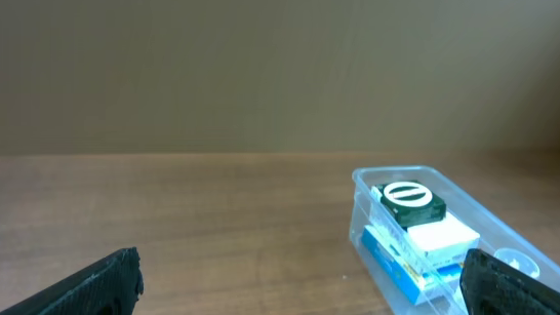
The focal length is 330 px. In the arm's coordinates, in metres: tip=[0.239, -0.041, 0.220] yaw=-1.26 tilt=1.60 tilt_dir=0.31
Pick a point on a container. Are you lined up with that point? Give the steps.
Container: pixel (361, 205)
Going straight down, the gripper lands: below the image
Offset right in the image: about 0.083 m
Offset up in the image: about 0.280 m
Image right, in the arm's axes = (cos(yaw), sin(yaw)) = (cos(-1.26), sin(-1.26)) = (0.306, -0.952)
Image up, in the arm's axes = (-sin(yaw), cos(yaw)) = (0.952, 0.306)
Move = offset right * image right + offset up * image up = 0.083 * (0.306, -0.952) + 0.280 * (0.952, 0.306) = (0.292, 0.007) m
Target = tip + move = (0.239, -0.041) + (0.292, 0.007) = (0.531, -0.034) m
Length of the move = sqrt(0.292^2 + 0.007^2) = 0.292 m
Lined up (within 0.02 m)? 0.292 >= 0.02, so no
